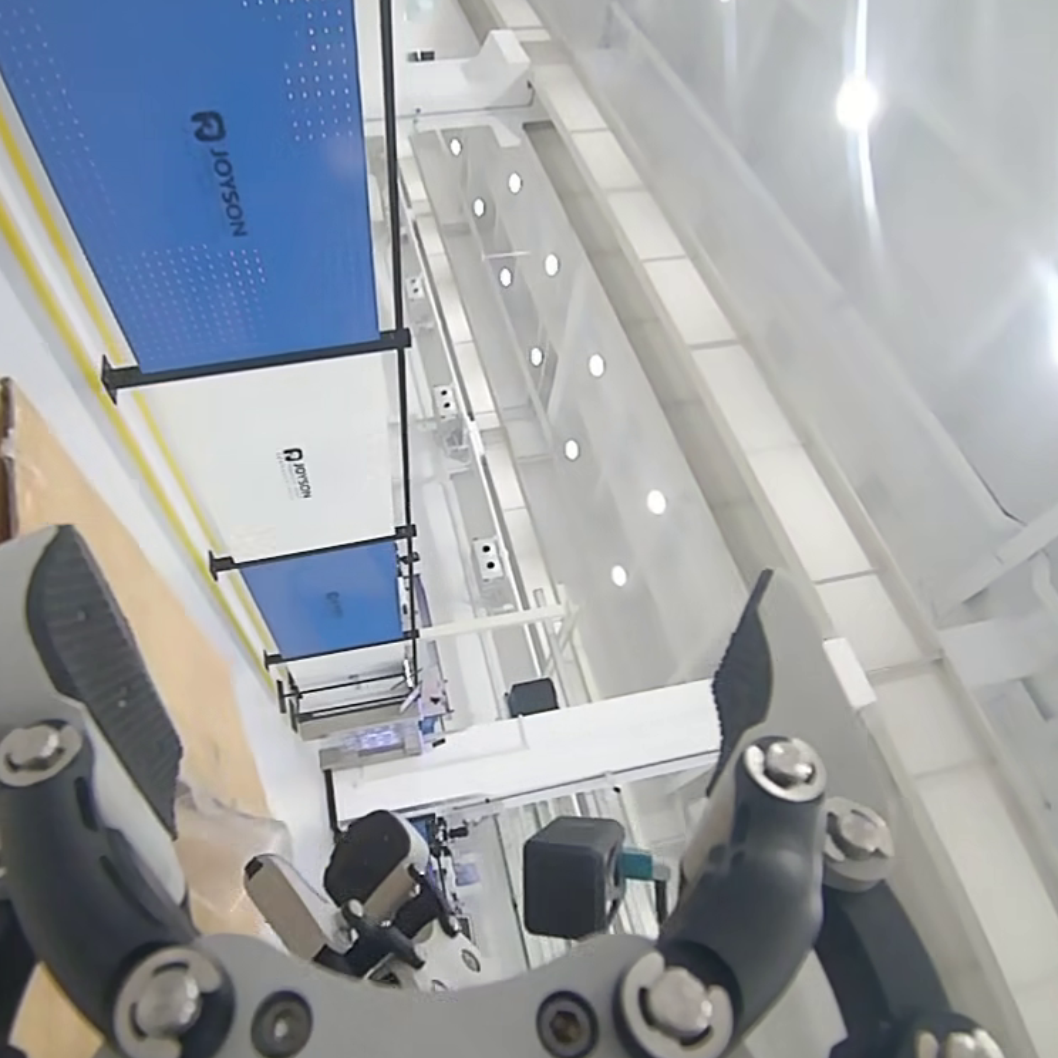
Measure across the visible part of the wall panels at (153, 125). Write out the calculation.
Actual size: about 91.6 cm
Edge pixels: (33, 139), (359, 103)
Size in the image = sqrt((359 - 33)^2 + (139 - 103)^2) = 328 px
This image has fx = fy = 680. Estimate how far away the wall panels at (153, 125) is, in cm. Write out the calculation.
Depth = focal length * actual size / size in the image = 680 * 91.6 / 328 = 189.9 cm
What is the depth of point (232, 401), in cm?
278.3
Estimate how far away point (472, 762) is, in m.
6.262
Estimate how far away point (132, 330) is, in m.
2.408
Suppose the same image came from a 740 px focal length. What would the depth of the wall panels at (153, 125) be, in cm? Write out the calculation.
Depth = focal length * actual size / size in the image = 740 * 91.6 / 328 = 206.7 cm
